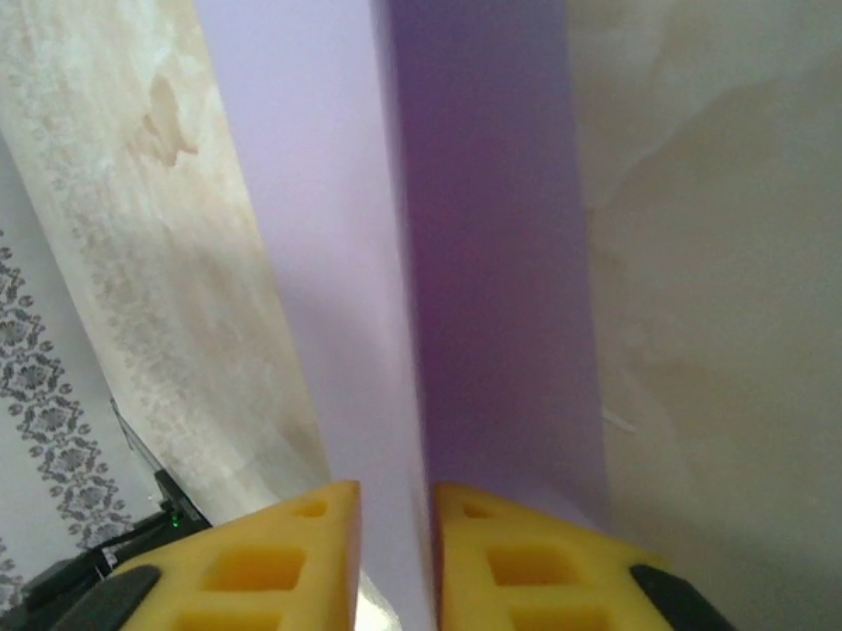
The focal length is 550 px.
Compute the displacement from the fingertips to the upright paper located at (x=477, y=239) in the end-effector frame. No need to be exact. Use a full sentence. The arm brings its fingertips to the upright paper located at (x=477, y=239) by translating the gripper 1 centimeter to the right, 4 centimeters up and 2 centimeters forward.
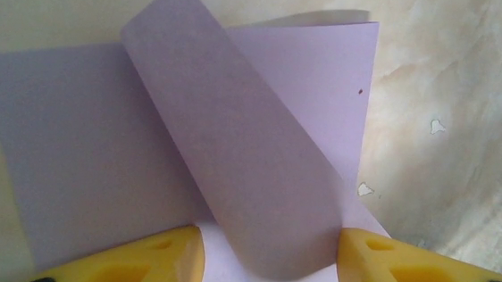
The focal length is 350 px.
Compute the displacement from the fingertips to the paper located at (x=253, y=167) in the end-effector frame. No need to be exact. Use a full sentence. The arm brings its fingertips to the paper located at (x=253, y=167) by translating the gripper 0 centimeters to the left, 3 centimeters up and 0 centimeters back.
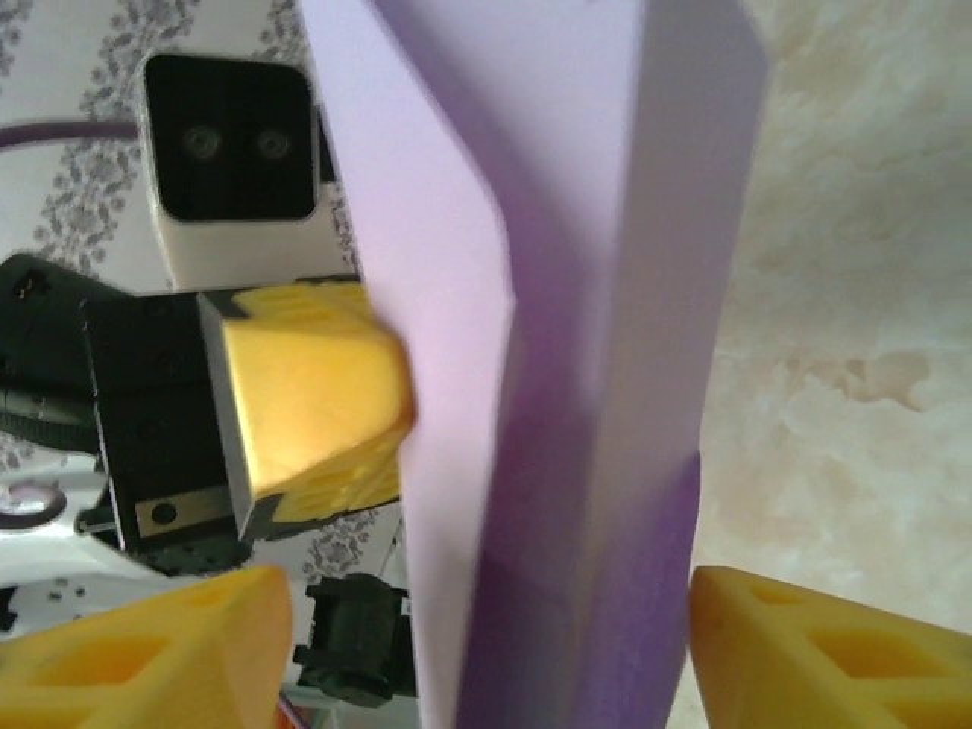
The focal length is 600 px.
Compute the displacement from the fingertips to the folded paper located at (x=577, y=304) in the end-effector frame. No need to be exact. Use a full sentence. The arm brings its fingertips to the folded paper located at (x=577, y=304) by translating the gripper 1 centimeter to the right, 5 centimeters up and 0 centimeters back.
